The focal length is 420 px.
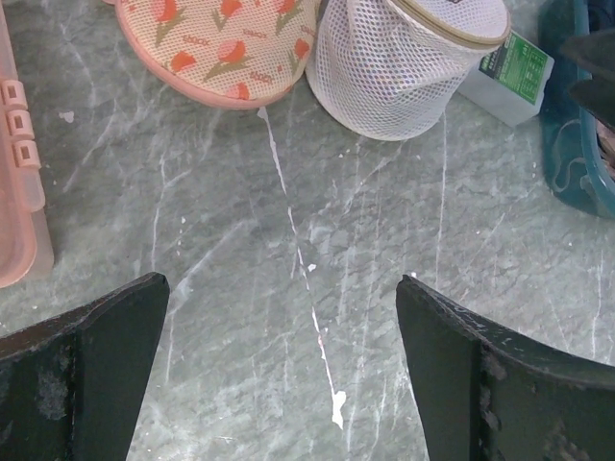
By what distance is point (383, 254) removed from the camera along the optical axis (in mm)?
429

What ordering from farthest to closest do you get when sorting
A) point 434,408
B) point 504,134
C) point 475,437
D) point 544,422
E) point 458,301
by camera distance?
point 504,134 > point 458,301 > point 434,408 > point 475,437 > point 544,422

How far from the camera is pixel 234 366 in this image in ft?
1.194

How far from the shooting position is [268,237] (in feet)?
1.296

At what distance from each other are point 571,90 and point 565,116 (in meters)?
0.134

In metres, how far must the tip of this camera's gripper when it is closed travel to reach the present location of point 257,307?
0.240

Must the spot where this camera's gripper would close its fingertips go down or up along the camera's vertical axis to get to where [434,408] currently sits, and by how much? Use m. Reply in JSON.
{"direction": "down", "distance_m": 0.029}

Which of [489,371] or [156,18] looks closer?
[489,371]

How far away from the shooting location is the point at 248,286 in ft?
1.249

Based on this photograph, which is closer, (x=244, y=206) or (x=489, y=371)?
(x=489, y=371)

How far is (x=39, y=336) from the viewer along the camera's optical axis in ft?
0.284

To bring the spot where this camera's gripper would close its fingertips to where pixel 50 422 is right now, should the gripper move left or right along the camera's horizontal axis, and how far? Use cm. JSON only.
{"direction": "left", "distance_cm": 4.0}

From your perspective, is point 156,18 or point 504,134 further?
point 504,134

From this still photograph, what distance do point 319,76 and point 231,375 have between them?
0.294 metres

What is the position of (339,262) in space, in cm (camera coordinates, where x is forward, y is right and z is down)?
(41.3, 3.2, 3.2)

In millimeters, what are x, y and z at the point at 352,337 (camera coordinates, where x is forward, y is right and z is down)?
(402, 43, 104)

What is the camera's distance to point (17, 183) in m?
0.236

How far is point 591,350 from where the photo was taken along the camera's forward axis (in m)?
0.488

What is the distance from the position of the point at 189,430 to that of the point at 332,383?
133 mm

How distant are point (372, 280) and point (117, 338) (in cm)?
33.4

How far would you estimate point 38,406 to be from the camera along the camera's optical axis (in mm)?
75

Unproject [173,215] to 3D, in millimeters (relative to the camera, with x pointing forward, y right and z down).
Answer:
(372, -121, -13)

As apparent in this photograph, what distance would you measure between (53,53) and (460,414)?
16.92 inches

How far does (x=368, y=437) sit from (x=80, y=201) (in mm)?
337

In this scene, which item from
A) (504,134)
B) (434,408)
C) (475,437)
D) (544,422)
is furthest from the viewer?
(504,134)

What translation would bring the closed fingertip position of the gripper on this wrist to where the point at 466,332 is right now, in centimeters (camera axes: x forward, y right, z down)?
(-5.7, 4.5, 0.4)

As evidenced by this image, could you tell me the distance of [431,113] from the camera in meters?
0.412
